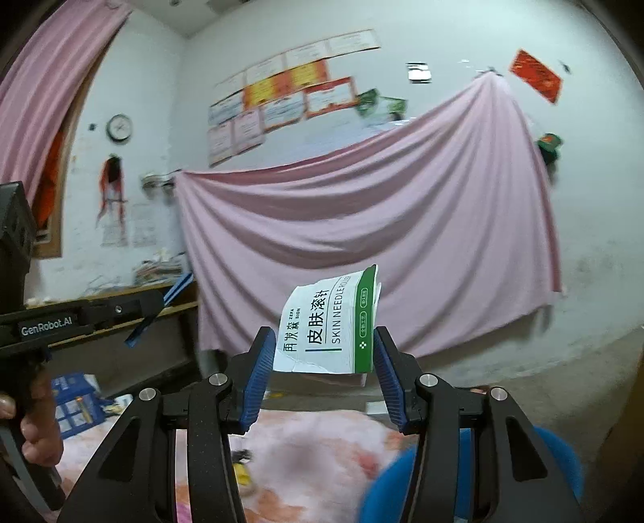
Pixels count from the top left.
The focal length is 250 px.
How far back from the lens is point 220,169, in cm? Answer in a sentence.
Point 220,169 sits 126.9 centimeters from the camera.
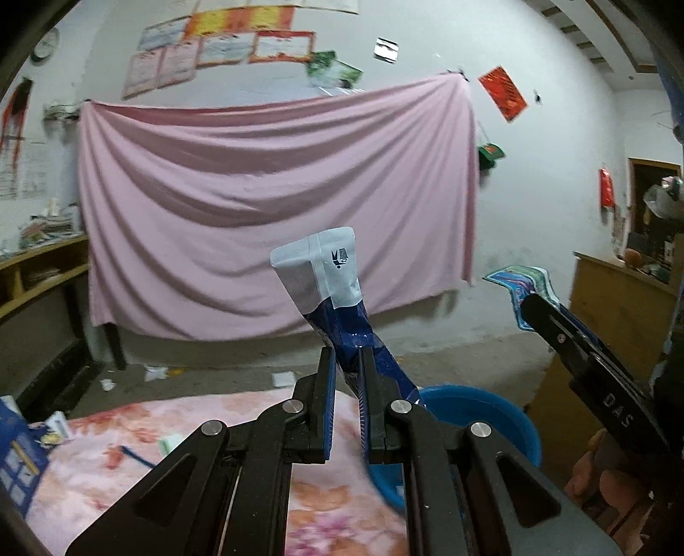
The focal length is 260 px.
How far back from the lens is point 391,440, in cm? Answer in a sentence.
Point 391,440 sits 6.6 centimeters from the camera.
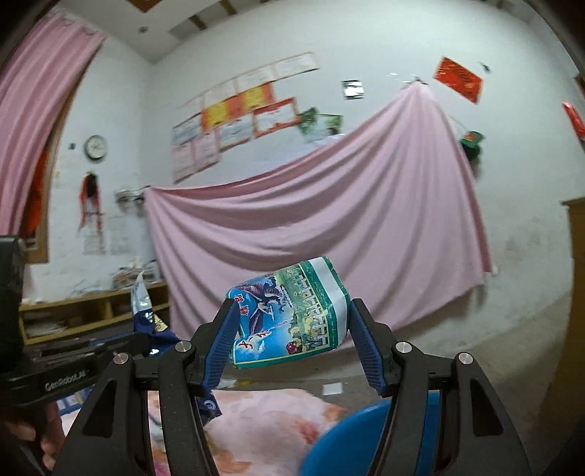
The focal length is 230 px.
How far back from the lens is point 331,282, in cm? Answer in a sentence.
Point 331,282 sits 12.9 centimeters from the camera.
